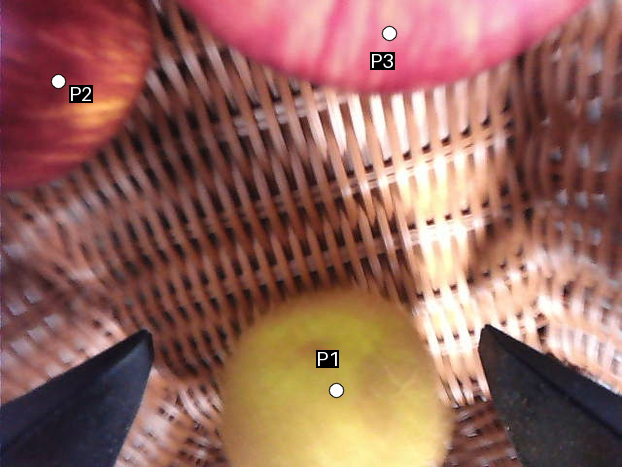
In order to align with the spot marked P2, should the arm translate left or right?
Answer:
Left, judging by the image.
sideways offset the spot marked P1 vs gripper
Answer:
For the spot marked P1: 0.3 cm right.
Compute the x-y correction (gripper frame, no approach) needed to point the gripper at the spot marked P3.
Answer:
Shift it 0.7 cm right and 7.4 cm up.
